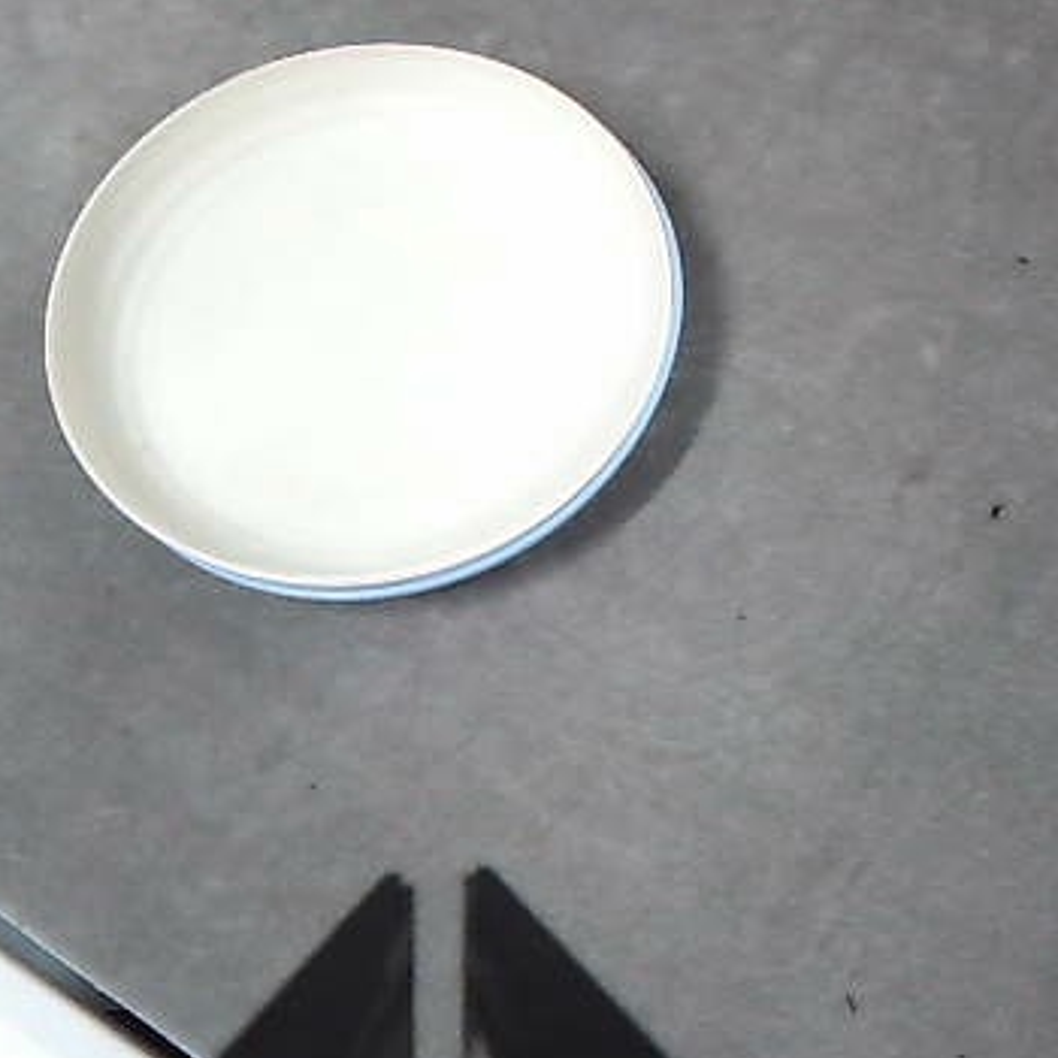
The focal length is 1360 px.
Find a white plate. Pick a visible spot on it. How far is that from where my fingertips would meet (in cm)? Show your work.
Where the fingertips would meet: pixel (443, 918), depth ≈ 12.3 cm
White plate: pixel (364, 309), depth ≈ 46.1 cm
Forward = object depth - fingertip depth = 46.1 - 12.3 = 33.8 cm
Right of the fingertips ≈ -2.4 cm
Down from the fingertips ≈ -12.5 cm
Total distance = sqrt(forward^2 + right^2 + down^2) = sqrt(33.8^2 + (-2.4)^2 + (-12.5)^2) = 36.1 cm
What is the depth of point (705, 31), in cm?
48.6
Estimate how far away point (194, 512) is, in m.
0.438
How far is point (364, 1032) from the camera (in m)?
0.091
